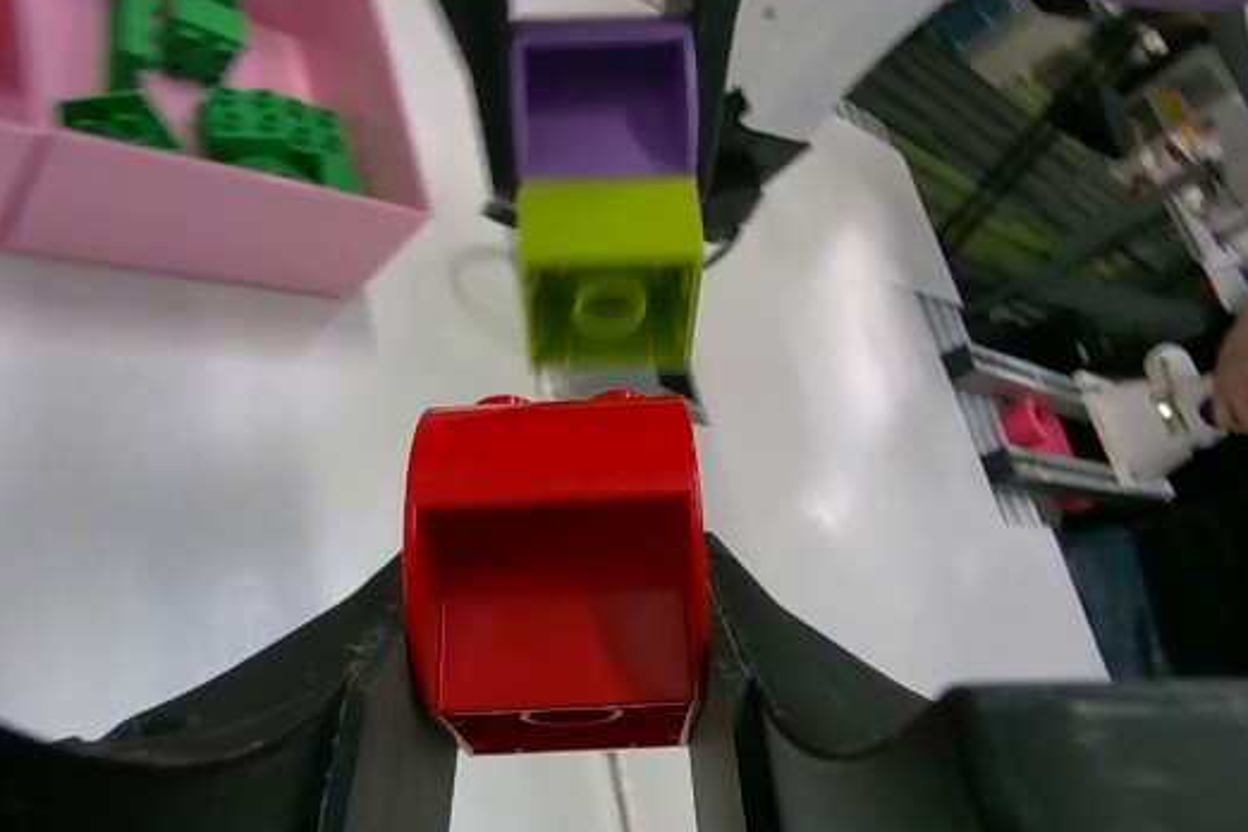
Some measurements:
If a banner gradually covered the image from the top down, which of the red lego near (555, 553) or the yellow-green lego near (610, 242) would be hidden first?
the yellow-green lego

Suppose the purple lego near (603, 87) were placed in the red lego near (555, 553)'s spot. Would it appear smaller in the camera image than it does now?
no

